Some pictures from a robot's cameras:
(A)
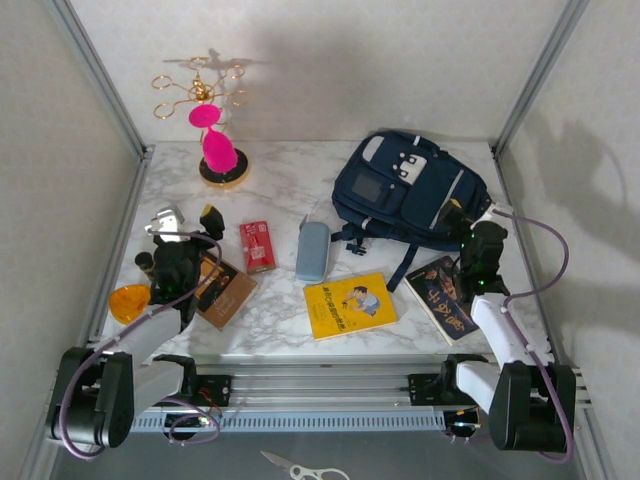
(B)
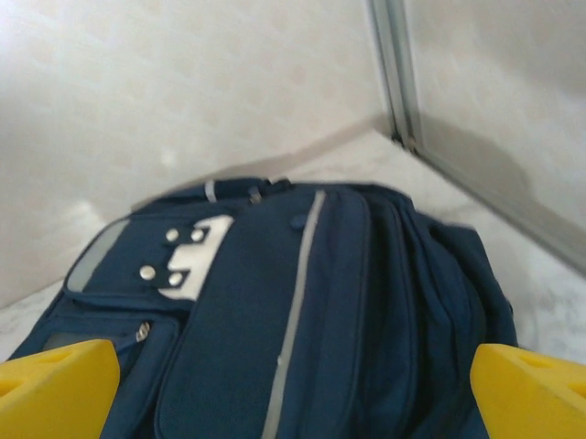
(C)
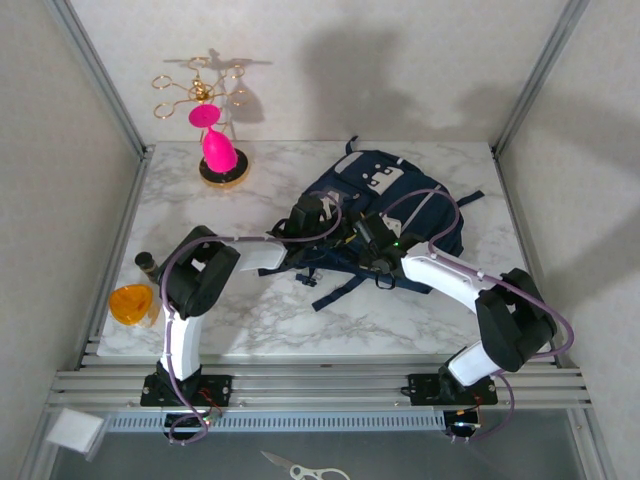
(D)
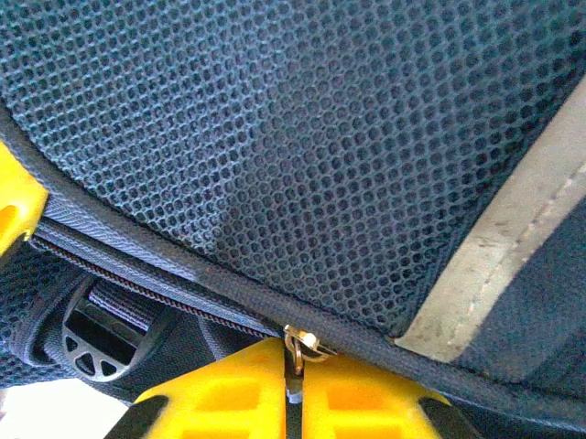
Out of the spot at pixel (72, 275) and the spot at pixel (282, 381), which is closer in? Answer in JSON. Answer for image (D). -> {"answer": "spot at pixel (282, 381)"}
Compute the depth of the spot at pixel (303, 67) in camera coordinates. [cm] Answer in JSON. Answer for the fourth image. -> {"answer_cm": 7.2}
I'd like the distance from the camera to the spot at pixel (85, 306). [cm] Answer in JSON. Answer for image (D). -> {"answer_cm": 11.9}
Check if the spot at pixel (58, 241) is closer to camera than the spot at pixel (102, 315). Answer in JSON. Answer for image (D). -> {"answer": true}
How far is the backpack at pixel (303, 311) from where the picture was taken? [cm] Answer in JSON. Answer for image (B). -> {"answer_cm": 26.5}
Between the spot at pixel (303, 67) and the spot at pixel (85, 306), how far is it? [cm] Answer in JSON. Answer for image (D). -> {"answer_cm": 10.3}
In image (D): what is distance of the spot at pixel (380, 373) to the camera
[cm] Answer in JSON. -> {"answer_cm": 7.2}
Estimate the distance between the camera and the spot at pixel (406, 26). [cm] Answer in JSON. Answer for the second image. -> {"answer_cm": 43.1}
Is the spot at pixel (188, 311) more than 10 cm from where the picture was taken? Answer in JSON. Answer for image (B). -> {"answer": true}
